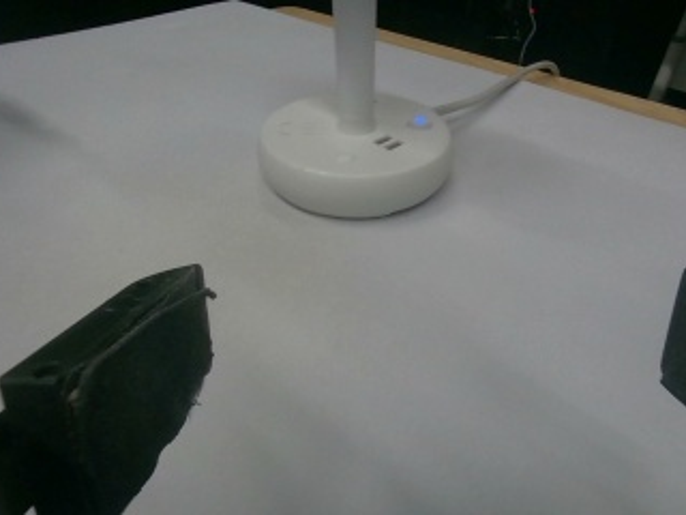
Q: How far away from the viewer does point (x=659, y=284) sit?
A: Relative to the camera, point (x=659, y=284) sits at a depth of 8.5 inches.
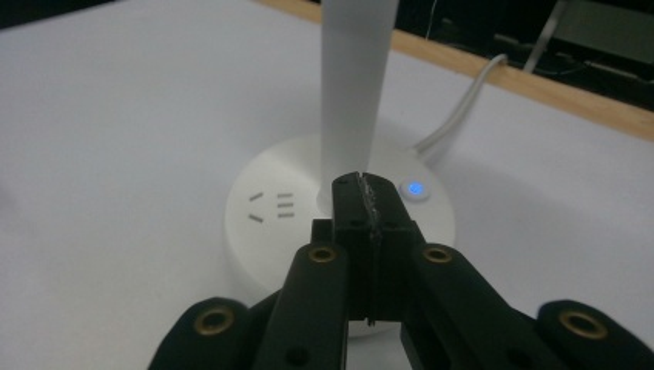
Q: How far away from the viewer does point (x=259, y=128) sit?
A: Relative to the camera, point (x=259, y=128) sits at a depth of 9.9 inches.
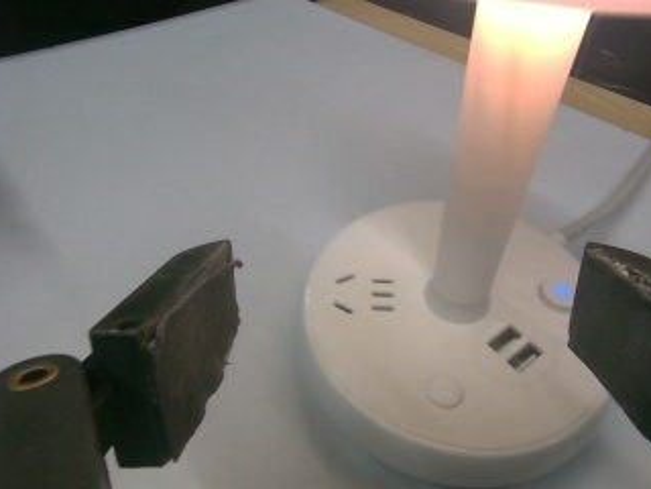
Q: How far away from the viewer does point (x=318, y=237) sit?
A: Relative to the camera, point (x=318, y=237) sits at a depth of 9.0 inches.
